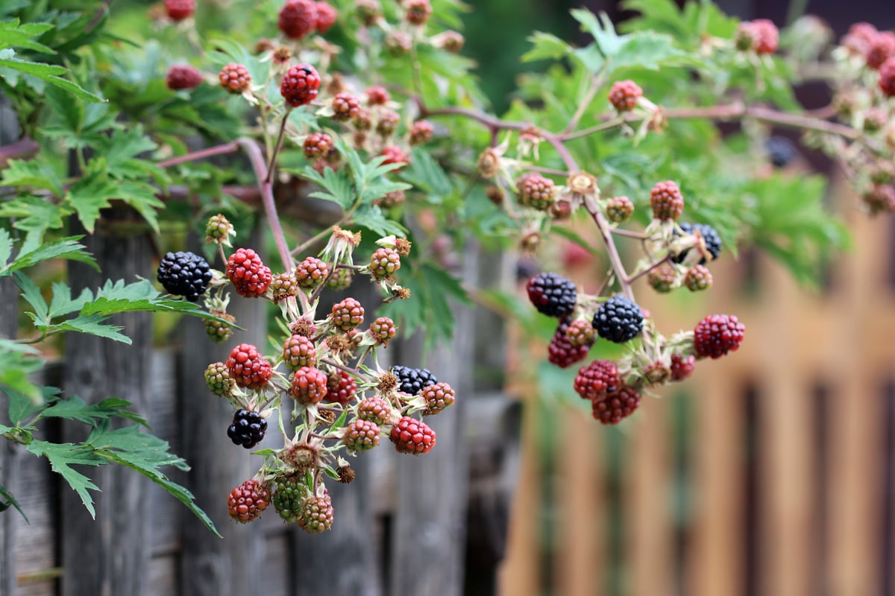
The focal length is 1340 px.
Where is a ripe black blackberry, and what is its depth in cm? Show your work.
Pixel: (184, 274)
Edges: (160, 263), (207, 286)
Size in pixels = √((207 - 160)² + (286 - 263)²) = 52 px
True size ≈ 2.0 cm
Distance from the camera = focal length × true size / size in pixels = 1340 × 2.0 / 52 = 51.5 cm
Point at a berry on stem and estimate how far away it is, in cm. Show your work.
Pixel: (552, 294)
Edges: (527, 283), (573, 305)
Size in pixels = √((573 - 527)² + (305 - 283)²) = 51 px
True size ≈ 2.1 cm
Distance from the camera = focal length × true size / size in pixels = 1340 × 2.1 / 51 = 55.2 cm
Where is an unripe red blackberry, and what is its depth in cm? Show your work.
Pixel: (717, 335)
Edges: (693, 346), (743, 324)
Size in pixels = √((743 - 693)² + (346 - 324)²) = 55 px
True size ≈ 2.2 cm
Distance from the camera = focal length × true size / size in pixels = 1340 × 2.2 / 55 = 53.6 cm
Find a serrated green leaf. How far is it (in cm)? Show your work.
Pixel: (64, 465)
Edges: (45, 440), (95, 515)
Size in pixels = √((95 - 45)² + (515 - 440)²) = 90 px
True size ≈ 3.4 cm
Distance from the camera = focal length × true size / size in pixels = 1340 × 3.4 / 90 = 50.6 cm
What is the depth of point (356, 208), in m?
0.530
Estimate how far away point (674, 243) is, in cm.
53.2
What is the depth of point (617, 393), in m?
0.537
